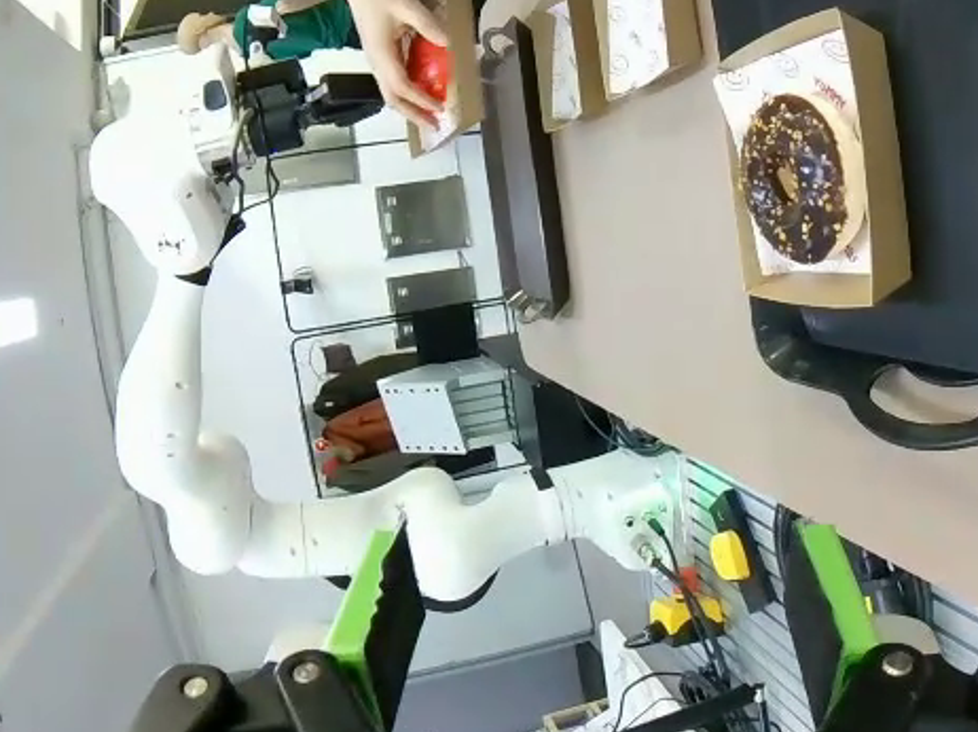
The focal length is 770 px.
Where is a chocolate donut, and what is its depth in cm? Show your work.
Location: (790, 153)
Opposite edges: (783, 95), (802, 263)
Size in pixels = sqrt((802 - 783)^2 + (263 - 95)^2) = 169 px
Real size ≈ 9.3 cm
Distance from the camera = focal length * real size / size in pixels = 770 * 9.3 / 169 = 42.4 cm
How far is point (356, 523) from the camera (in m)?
1.014
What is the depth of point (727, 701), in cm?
76.1
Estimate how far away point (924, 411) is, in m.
0.358
